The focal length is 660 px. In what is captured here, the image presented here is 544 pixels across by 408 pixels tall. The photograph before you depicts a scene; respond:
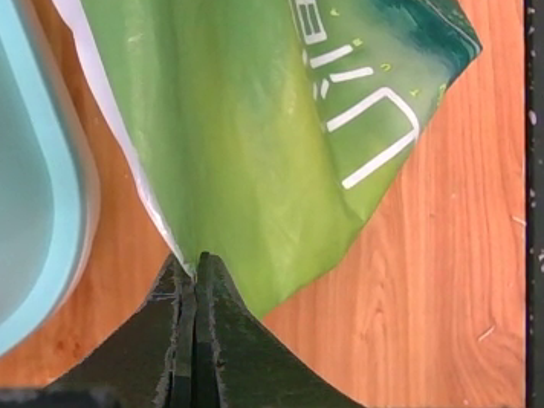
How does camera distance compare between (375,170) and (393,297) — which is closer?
(375,170)

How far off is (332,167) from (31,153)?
0.524ft

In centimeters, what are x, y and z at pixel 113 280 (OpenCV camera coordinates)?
(-10.1, 4.8, 41.2)

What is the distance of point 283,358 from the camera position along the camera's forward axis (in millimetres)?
90

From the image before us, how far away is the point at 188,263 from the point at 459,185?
28.6 centimetres

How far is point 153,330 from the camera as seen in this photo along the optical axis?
9.7 cm

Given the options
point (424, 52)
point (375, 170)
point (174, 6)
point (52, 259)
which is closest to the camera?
point (174, 6)

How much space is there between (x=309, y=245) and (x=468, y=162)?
21.7cm

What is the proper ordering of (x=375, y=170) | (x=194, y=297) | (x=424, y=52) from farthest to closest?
(x=424, y=52), (x=375, y=170), (x=194, y=297)

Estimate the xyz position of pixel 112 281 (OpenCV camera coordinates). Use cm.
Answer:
(-10.2, 4.9, 41.2)

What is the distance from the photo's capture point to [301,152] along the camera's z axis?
0.20 metres

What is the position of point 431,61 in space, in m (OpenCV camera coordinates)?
(0.057, -0.051, 0.244)

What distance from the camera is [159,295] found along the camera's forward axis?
115 mm

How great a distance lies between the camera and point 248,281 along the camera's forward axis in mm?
185

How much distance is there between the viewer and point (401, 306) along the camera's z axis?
39.7 centimetres

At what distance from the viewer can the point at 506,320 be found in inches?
15.45

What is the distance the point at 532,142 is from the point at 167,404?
1.164 ft

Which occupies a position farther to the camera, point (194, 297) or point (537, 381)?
point (537, 381)

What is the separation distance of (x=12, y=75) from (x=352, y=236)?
190mm

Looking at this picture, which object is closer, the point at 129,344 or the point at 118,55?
the point at 129,344

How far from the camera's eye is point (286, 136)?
194mm

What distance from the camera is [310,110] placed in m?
0.20

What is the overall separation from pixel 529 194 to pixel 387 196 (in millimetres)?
78
